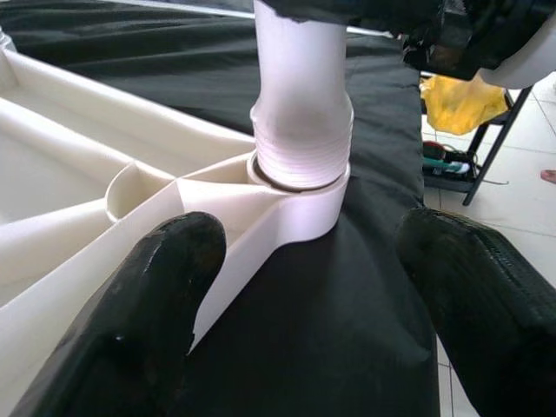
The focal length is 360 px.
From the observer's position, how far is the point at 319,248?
228mm

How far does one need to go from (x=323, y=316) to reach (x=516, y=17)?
153 mm

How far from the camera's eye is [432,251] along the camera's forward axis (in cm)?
8.0

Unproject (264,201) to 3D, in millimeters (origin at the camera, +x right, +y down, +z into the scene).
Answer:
(-10, -5, 203)

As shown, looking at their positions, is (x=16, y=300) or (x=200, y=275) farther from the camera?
(x=16, y=300)

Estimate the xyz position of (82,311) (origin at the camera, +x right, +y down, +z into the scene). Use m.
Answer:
(-0.035, 0.018, 0.063)

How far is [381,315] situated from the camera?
190mm

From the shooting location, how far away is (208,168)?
0.22 m

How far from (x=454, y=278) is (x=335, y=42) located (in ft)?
0.42

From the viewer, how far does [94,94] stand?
30.8cm

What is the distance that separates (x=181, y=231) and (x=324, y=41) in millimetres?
122

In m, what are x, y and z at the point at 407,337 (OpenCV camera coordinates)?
(0.064, 0.065, 0.180)

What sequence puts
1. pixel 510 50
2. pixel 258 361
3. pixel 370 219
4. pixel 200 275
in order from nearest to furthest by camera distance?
1. pixel 200 275
2. pixel 510 50
3. pixel 258 361
4. pixel 370 219

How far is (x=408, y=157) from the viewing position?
31.8 cm

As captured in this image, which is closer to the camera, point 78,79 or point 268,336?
point 268,336

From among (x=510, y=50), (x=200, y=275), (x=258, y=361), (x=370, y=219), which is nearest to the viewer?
(x=200, y=275)

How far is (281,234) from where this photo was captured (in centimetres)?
22.1

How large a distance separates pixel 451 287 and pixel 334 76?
133 mm

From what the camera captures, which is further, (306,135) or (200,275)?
(306,135)

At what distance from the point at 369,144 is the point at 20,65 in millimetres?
344

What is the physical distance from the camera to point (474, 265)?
68 mm

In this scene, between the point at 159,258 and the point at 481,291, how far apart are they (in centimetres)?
6.2

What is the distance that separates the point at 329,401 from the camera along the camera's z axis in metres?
0.16
